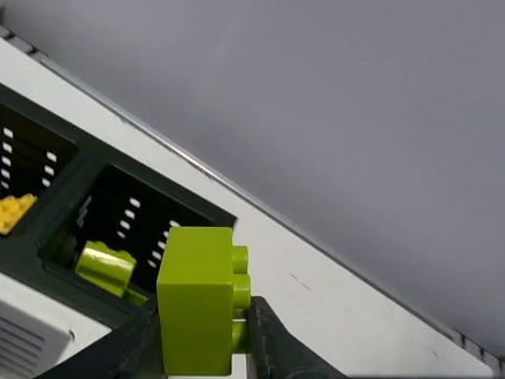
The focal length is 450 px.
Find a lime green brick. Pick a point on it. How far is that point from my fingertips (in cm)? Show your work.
Where the fingertips would meet: pixel (208, 305), depth: about 14.9 cm
Lime green brick: pixel (197, 302), depth: about 11.7 cm
Ahead = object depth - fingertip depth = 11.7 - 14.9 = -3.2 cm
Right of the fingertips: about -0.2 cm
Down from the fingertips: about -0.4 cm
Straight-line distance = sqrt(ahead^2 + right^2 + down^2) = sqrt((-3.2)^2 + (-0.2)^2 + (-0.4)^2) = 3.2 cm
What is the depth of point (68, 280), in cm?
21.5
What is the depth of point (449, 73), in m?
0.392
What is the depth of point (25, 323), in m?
0.207
